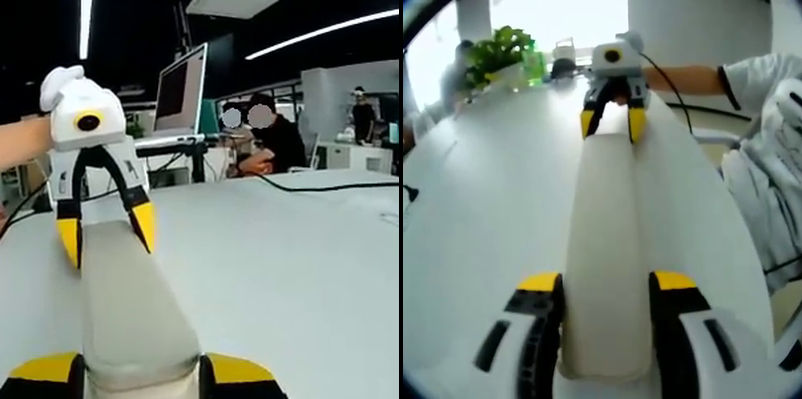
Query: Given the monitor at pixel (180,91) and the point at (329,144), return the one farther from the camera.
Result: point at (329,144)
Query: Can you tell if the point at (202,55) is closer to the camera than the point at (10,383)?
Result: no
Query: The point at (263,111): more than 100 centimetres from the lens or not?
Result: yes
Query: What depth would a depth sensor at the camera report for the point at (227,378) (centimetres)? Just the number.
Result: 8.4
